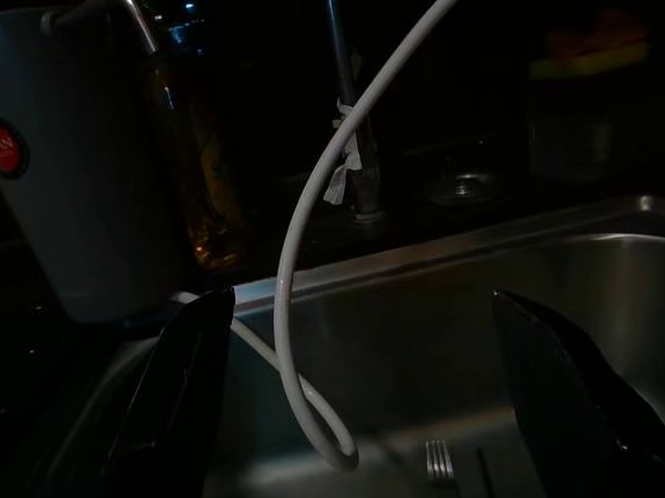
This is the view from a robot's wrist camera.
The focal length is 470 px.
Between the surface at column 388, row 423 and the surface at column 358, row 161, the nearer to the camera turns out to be the surface at column 358, row 161.
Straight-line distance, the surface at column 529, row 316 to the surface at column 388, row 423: 44.1 cm.
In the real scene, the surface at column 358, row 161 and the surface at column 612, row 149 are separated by 25.9 cm, point to point.
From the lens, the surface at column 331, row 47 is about 41.6 cm away.
